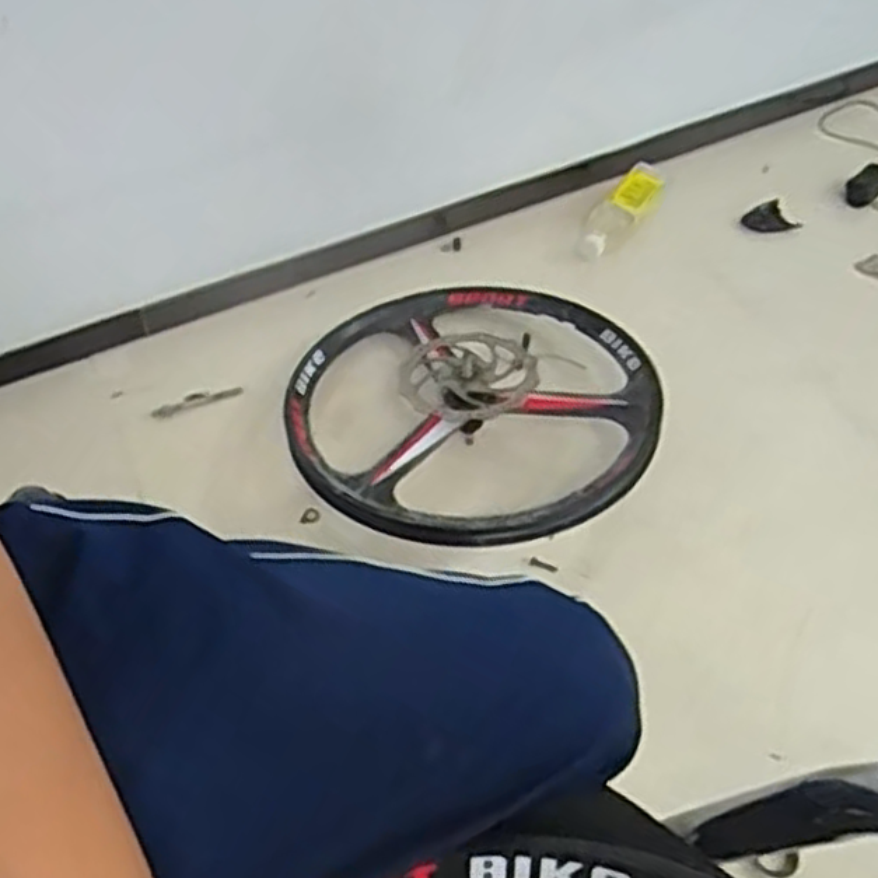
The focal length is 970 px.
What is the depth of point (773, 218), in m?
1.338
